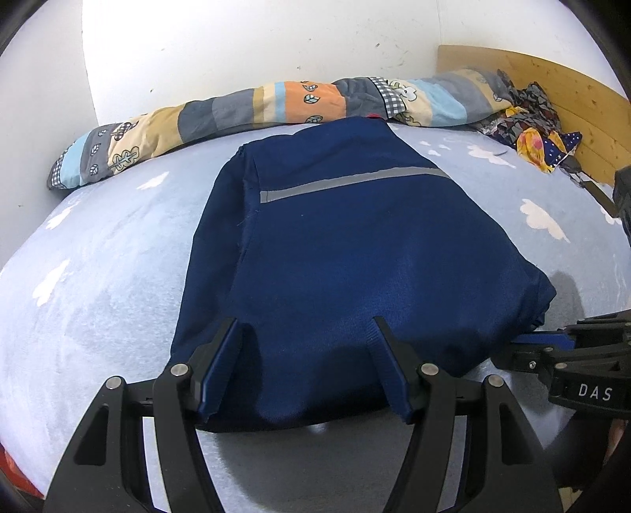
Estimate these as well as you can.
Please determine whether the surface at (236, 307) is closer to the camera than the surface at (338, 64).
Answer: Yes
Give an estimate of the distance between the surface at (133, 186) and the surface at (196, 259). I need it in cm. A rough figure will do.
Answer: Approx. 44 centimetres
Can you see the bed?
Answer: Yes
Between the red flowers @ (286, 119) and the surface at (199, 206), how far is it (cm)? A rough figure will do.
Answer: I don't see the red flowers anywhere in the frame.
